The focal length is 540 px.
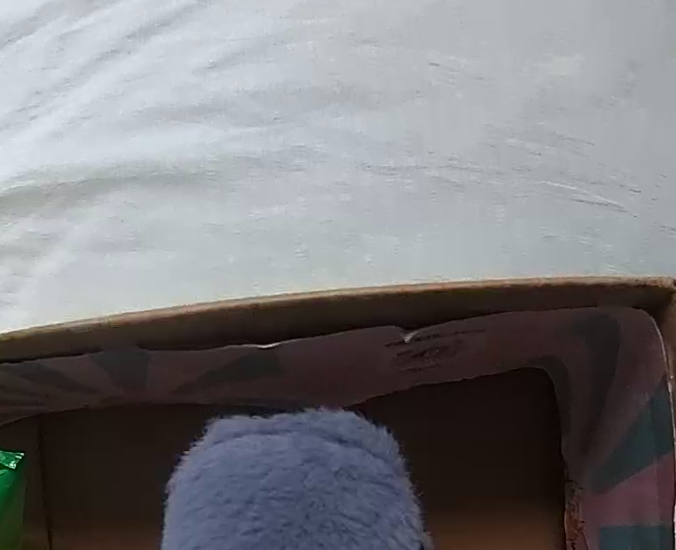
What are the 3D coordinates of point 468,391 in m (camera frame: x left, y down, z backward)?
(-0.049, 0.041, -0.192)

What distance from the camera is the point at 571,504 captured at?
167 mm

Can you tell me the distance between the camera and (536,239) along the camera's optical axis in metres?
0.212

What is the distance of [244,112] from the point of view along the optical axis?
0.782 feet

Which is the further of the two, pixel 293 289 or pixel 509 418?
pixel 293 289

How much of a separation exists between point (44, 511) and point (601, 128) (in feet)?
0.995

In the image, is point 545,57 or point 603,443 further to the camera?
point 545,57

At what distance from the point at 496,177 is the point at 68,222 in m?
0.193

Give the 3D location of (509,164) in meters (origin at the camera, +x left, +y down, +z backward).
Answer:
(-0.073, -0.050, -0.222)

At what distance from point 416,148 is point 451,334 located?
12.2 cm

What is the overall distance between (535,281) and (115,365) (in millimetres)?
105

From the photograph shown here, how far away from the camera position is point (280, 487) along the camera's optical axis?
8.5 cm

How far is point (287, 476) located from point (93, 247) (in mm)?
180

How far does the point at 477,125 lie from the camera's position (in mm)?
228

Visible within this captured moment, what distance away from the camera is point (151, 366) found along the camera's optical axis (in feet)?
0.438

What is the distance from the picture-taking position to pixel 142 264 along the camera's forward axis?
0.730ft

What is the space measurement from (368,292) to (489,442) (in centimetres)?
10.7

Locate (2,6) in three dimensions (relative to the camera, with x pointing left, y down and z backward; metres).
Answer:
(0.217, -0.204, -0.286)

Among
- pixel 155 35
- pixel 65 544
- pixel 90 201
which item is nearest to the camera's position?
pixel 65 544

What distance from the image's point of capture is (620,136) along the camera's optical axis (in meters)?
0.223

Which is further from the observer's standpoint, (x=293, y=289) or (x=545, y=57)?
(x=545, y=57)

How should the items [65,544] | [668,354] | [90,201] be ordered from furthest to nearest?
[90,201], [65,544], [668,354]

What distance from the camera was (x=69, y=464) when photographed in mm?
194
